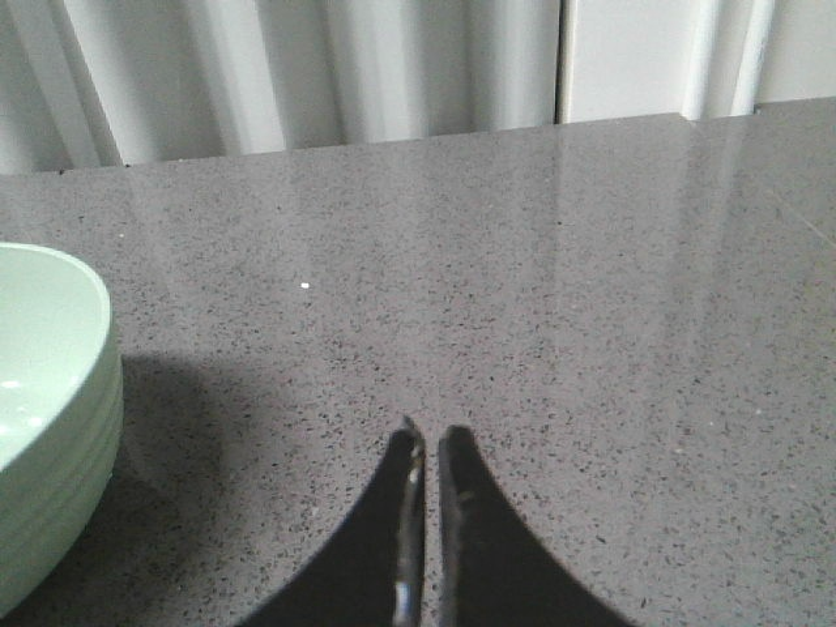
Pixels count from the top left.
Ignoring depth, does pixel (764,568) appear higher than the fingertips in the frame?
No.
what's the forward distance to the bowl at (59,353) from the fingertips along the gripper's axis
0.178 m.
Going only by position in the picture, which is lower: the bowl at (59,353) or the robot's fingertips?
In the picture, the robot's fingertips appear lower than the bowl at (59,353).
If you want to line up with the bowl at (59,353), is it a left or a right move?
From what I can see, left.
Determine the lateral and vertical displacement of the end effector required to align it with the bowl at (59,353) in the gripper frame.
Move the gripper 0.169 m to the left and 0.059 m down.
